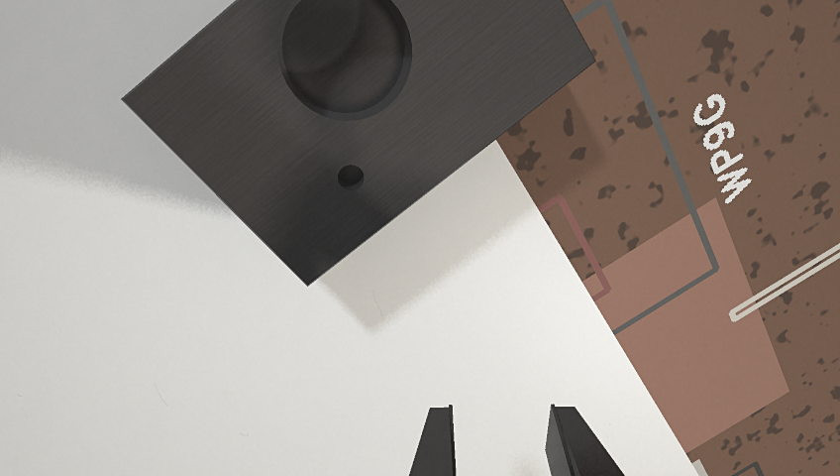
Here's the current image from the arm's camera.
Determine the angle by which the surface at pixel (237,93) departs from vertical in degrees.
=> 90
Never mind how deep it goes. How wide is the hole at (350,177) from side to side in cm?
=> 0.7
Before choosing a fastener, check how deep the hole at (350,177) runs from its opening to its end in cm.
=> 0.8
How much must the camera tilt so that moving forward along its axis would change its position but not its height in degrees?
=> 67
